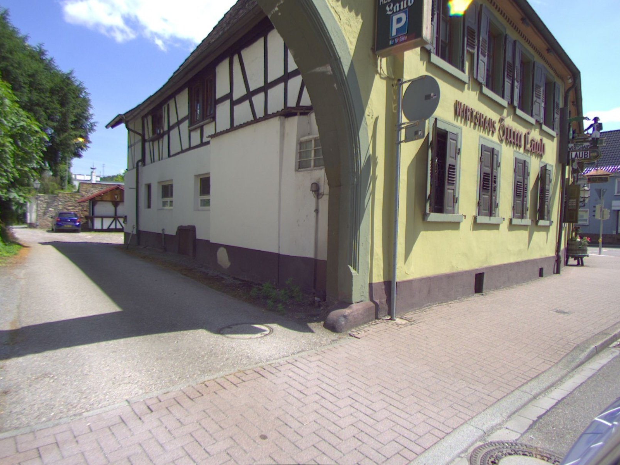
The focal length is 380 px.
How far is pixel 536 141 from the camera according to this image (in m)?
9.98

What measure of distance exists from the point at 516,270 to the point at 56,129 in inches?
557

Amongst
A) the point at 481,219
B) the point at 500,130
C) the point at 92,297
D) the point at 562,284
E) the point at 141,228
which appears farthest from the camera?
the point at 141,228

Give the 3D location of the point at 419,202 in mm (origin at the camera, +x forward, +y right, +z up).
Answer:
(6131, 1719, 456)

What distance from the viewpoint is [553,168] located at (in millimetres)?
11114

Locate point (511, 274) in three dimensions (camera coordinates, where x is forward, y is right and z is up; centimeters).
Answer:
(904, 464, -92)

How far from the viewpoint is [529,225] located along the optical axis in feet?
32.6

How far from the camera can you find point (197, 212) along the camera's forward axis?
10.9 m

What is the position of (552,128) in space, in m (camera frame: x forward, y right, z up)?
(10.62, 6.57, 2.73)

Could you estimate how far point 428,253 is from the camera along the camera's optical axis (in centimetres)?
636

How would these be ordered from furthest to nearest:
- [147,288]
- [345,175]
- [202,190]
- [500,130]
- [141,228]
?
[141,228]
[202,190]
[500,130]
[147,288]
[345,175]

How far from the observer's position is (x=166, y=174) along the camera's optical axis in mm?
12858

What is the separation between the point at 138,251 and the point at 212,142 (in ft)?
18.4

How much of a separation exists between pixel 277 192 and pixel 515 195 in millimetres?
5704

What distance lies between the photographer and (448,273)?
6.83 meters

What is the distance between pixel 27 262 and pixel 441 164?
9.93m

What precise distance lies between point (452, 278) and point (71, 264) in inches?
342

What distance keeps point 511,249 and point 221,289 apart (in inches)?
261

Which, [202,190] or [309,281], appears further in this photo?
[202,190]

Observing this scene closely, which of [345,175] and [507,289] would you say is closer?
[345,175]

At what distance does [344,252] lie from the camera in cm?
525

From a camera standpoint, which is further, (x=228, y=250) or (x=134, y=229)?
(x=134, y=229)

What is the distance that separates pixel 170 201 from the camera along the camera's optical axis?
1305cm
